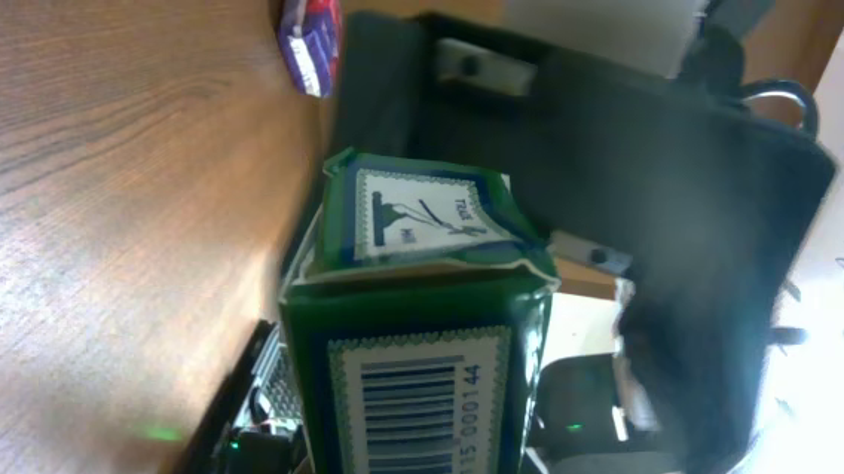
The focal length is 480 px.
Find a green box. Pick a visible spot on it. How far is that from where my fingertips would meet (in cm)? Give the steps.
Where the fingertips would meet: pixel (415, 439), depth: about 9.5 cm
Green box: pixel (421, 284), depth: about 4.4 cm
Ahead = object depth - fingertip depth = 4.4 - 9.5 = -5.1 cm
Right of the fingertips: about 0.1 cm
Down from the fingertips: about -3.2 cm
Total distance = sqrt(ahead^2 + right^2 + down^2) = sqrt((-5.1)^2 + 0.1^2 + (-3.2)^2) = 6.0 cm
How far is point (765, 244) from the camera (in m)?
0.095
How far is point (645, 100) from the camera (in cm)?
10.5
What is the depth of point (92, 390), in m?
0.320
